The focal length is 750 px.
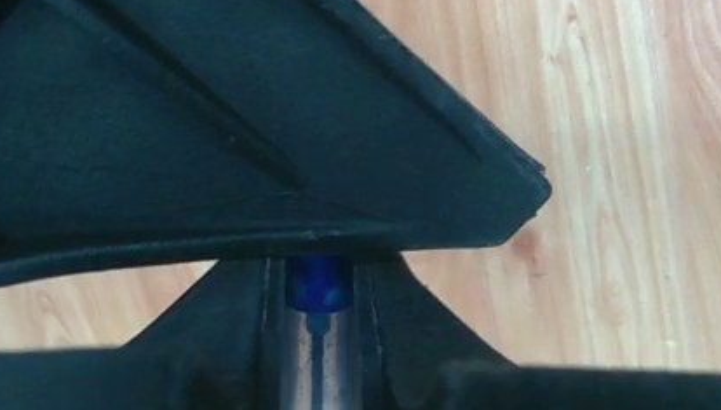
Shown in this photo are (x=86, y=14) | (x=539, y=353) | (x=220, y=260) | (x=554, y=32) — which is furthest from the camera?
(x=539, y=353)

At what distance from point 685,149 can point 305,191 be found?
245mm

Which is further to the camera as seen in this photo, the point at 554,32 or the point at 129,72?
the point at 554,32

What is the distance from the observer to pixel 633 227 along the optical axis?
324mm

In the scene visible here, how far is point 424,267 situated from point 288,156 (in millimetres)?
257

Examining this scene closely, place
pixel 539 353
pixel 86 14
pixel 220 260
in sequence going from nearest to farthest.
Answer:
pixel 86 14
pixel 220 260
pixel 539 353

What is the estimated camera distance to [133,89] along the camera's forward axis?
97mm

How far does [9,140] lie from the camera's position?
9.7 centimetres

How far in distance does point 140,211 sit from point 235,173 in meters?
0.014

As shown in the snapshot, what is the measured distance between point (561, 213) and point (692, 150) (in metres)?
0.058

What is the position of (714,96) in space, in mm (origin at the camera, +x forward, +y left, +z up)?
(297, -138, 43)

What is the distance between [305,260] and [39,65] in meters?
0.046

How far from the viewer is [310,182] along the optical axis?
0.344 feet

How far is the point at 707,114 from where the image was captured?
0.300 metres

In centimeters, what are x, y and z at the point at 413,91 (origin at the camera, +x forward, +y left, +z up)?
(10.2, -0.7, 1.5)

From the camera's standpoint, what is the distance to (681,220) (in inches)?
12.51

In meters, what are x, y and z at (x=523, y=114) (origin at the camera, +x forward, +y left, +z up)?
(0.318, -0.068, 0.039)

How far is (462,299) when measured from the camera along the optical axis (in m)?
0.356

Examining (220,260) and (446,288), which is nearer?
(220,260)

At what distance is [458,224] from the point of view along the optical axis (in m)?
0.110

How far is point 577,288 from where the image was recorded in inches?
13.38

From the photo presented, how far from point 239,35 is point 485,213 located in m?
0.043

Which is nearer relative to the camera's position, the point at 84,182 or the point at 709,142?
the point at 84,182
